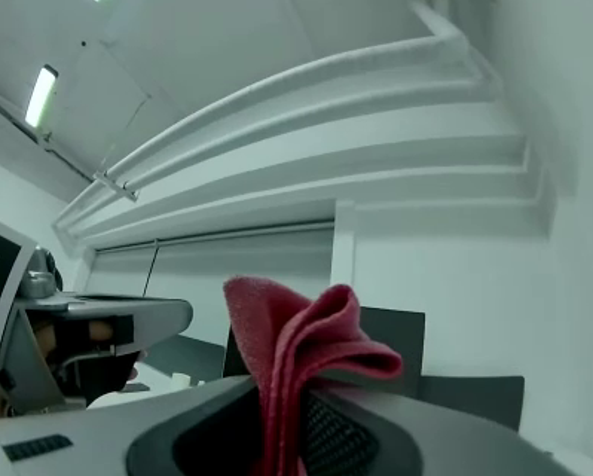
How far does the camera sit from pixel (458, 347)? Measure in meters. 0.688 meters
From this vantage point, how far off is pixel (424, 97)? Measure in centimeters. 76.7 centimeters
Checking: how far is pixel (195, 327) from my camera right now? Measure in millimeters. 1350 millimeters
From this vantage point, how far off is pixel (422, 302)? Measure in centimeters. 80.8 centimeters
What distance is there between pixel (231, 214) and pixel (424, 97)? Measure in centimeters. 116.9 centimeters
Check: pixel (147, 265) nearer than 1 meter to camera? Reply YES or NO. NO
